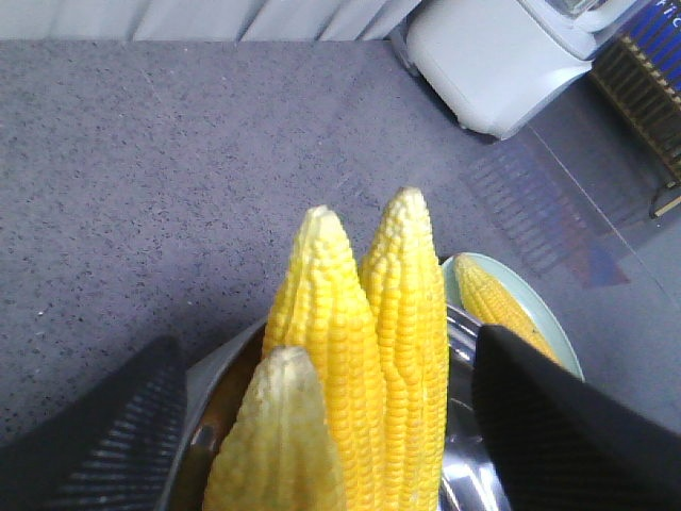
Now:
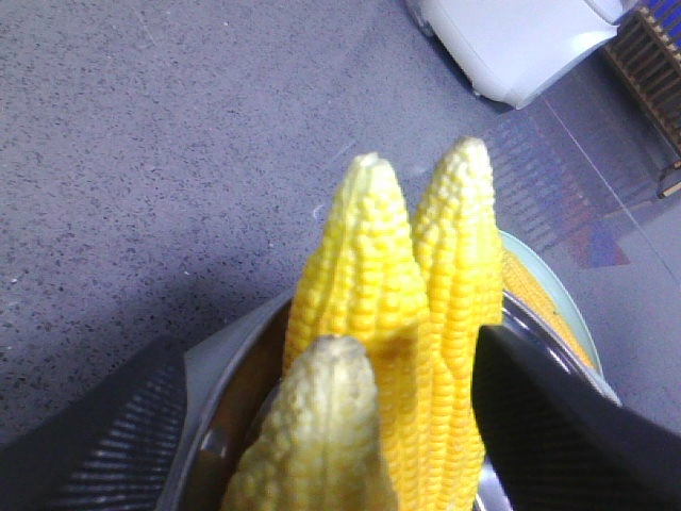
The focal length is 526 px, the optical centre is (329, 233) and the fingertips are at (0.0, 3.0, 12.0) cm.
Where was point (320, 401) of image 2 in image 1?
[275, 394]
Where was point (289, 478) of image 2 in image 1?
[254, 451]
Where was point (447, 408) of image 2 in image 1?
[402, 410]
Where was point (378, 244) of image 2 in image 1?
[327, 276]
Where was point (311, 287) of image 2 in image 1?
[278, 311]
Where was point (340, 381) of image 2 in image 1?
[289, 378]
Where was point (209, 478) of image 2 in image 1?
[200, 470]
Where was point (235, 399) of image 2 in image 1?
[223, 403]
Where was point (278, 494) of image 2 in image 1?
[246, 464]
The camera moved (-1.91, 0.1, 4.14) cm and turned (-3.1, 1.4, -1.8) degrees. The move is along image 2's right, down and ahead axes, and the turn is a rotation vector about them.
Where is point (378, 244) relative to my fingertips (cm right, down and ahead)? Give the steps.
Match in image 1: (327, 276)
Lens distortion: small
Without the rotation = (327, 276) rotated by (3.1, -1.4, 1.8) degrees = (313, 247)
Disparity in x = 313 - 378 = -65 px
Pixels from centre = 313 - 329 = -16 px
Depth = (focal length × move right - pixels from centre × move ahead) / disparity = (526 × (-1.91) - (-16) × 4.14) / (-65) = (-1004.66 - (-66.24)) / (-65) = -938.42 / (-65) = 14.4 cm
Right of the camera = (x - centre x) × depth / focal length = (378 - 329) × 14.4 / 526 = 1.3 cm
Down from the camera = (y - centre y) × depth / focal length = (244 - 233) × 14.4 / 526 = 0.3 cm
From the fingertips = (right, down, depth) - fingertips = (1.3, 0.3, 14.4) - (0.0, 3.0, 12.0) = (1.3, -2.7, 2.4) cm
Between the fingers? no
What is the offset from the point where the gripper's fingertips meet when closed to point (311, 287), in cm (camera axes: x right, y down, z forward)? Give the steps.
Match in image 1: (278, 311)
Lens distortion: small
Without the rotation = (278, 311) rotated by (3.1, -1.4, 1.8) degrees = (263, 280)
Disparity in x = 263 - 311 = -48 px
Pixels from centre = 263 - 329 = -66 px
Depth = (focal length × move right - pixels from centre × move ahead) / disparity = (526 × (-1.91) - (-66) × 4.14) / (-48) = (-1004.66 - (-273.24)) / (-48) = -731.42 / (-48) = 15.2 cm
Right of the camera = (x - centre x) × depth / focal length = (311 - 329) × 15.2 / 526 = -0.5 cm
Down from the camera = (y - centre y) × depth / focal length = (287 - 233) × 15.2 / 526 = 1.6 cm
From the fingertips = (right, down, depth) - fingertips = (-0.5, 1.6, 15.2) - (0.0, 3.0, 12.0) = (-0.5, -1.4, 3.2) cm
Between the fingers? no
